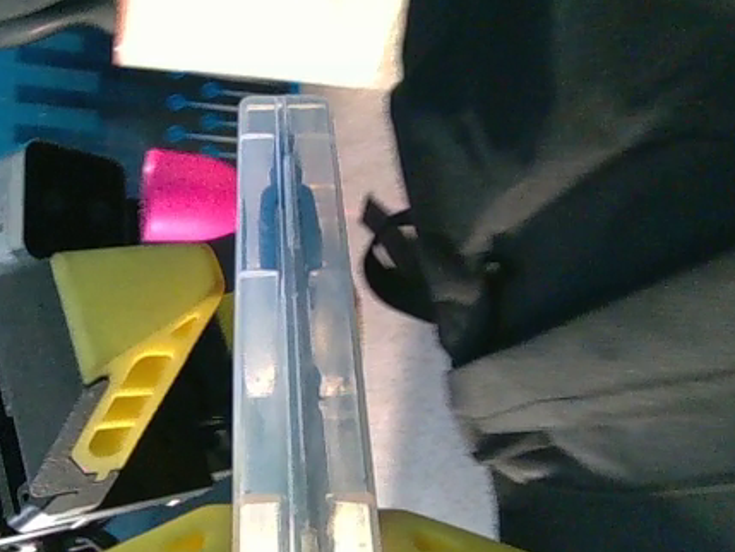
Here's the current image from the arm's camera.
the surface at (2, 33) distance from viewpoint: 46.4cm.
distance from the surface at (89, 343) to the surface at (405, 444): 35.9cm.
larger camera distance the surface at (639, 432) or the surface at (401, 136): The surface at (401, 136).
camera proximity the surface at (501, 472) vs the surface at (155, 343): The surface at (155, 343).
closer to camera (the surface at (405, 444) vs the surface at (89, 343)): The surface at (89, 343).
distance between the surface at (155, 343) and the surface at (639, 432): 14.4cm.
